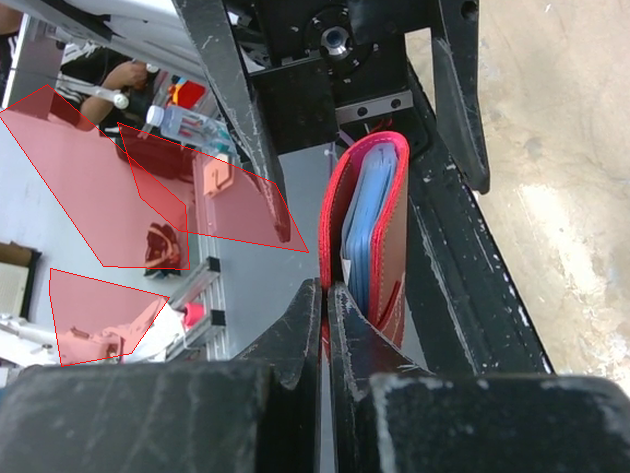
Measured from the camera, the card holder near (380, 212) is 0.15 m away.
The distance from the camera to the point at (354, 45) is 0.23 m.
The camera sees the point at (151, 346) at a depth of 0.90 m.
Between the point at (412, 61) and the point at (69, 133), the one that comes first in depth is the point at (412, 61).
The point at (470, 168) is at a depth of 0.19 m.
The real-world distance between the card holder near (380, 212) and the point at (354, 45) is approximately 0.12 m.
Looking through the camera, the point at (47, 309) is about 2.19 m away.
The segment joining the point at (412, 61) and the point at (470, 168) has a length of 0.38 m.
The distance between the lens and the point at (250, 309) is 0.71 m.
